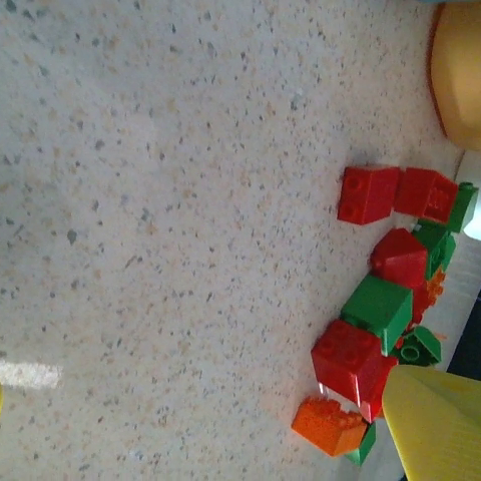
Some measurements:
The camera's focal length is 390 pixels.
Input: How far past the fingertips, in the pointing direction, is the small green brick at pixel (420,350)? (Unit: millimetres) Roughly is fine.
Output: 175 mm
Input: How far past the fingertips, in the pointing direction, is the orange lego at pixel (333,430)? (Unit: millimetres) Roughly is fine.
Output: 101 mm
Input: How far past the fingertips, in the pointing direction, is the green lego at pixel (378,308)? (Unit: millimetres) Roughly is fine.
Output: 146 mm
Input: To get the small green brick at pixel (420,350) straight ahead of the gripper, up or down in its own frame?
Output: down
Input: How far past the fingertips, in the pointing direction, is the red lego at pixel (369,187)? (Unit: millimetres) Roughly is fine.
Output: 136 mm
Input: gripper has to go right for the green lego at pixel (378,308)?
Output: yes
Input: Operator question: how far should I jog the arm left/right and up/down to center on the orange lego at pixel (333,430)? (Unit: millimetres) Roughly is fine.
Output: 92 mm right, 150 mm down
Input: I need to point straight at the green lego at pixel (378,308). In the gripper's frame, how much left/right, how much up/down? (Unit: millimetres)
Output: 125 mm right, 86 mm down
